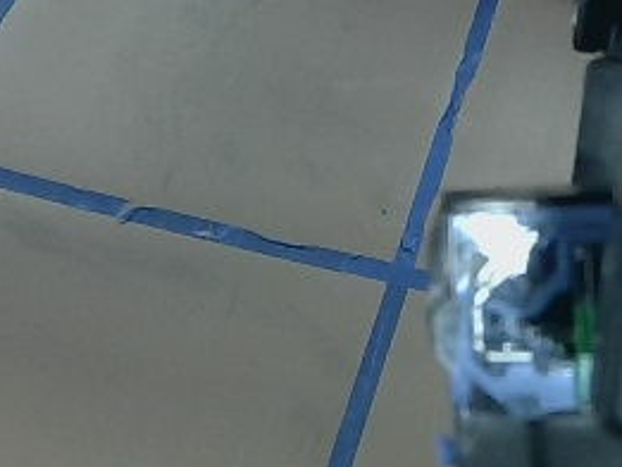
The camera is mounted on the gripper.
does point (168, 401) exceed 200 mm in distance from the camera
yes
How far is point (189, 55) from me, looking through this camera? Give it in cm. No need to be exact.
about 57 cm
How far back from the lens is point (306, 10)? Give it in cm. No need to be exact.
about 57 cm
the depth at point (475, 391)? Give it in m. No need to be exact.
about 0.12 m
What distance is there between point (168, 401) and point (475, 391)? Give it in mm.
about 385 mm
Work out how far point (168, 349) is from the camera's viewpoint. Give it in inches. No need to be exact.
about 20 in
